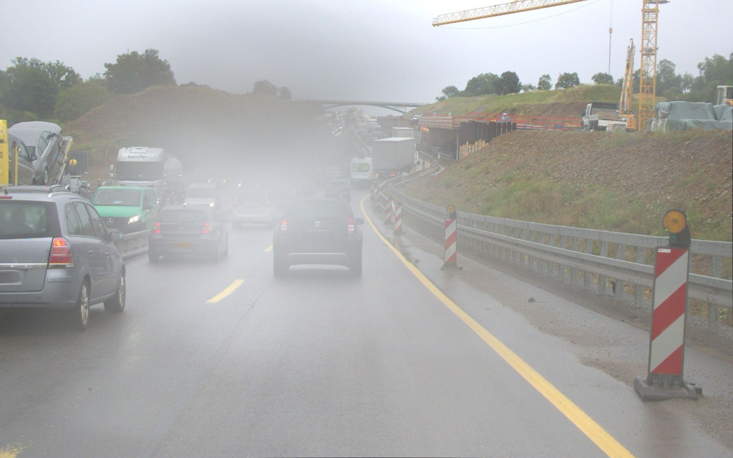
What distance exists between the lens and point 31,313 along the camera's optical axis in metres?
14.0

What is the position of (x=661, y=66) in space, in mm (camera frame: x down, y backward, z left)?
(-1263, -10528, -2395)

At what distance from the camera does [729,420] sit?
403 inches

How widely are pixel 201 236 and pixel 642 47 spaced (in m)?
21.4

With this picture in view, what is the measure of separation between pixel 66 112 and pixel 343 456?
7288 millimetres

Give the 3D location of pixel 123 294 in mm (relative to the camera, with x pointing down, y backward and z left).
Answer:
(918, -17281, 3177)

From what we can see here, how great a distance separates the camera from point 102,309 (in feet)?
46.5

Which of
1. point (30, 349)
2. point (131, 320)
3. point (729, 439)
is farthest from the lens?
point (131, 320)

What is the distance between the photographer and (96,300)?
46.8 ft

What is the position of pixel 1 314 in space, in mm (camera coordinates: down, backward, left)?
(954, -13970, 3871)

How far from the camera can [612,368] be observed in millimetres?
10551

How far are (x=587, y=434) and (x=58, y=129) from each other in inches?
304

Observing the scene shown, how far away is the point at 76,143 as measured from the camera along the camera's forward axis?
46.5 feet

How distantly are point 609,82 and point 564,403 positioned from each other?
2588 mm

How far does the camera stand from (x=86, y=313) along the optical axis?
14498 millimetres

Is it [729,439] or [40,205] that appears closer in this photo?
[729,439]

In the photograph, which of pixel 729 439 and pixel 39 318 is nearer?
pixel 729 439

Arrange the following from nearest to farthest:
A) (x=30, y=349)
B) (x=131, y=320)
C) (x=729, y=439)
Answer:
(x=729, y=439) < (x=30, y=349) < (x=131, y=320)

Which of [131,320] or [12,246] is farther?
[131,320]

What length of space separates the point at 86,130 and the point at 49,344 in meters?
2.32

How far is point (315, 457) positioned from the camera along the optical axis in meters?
7.92

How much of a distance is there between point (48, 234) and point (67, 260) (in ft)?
1.11

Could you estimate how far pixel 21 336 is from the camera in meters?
14.2
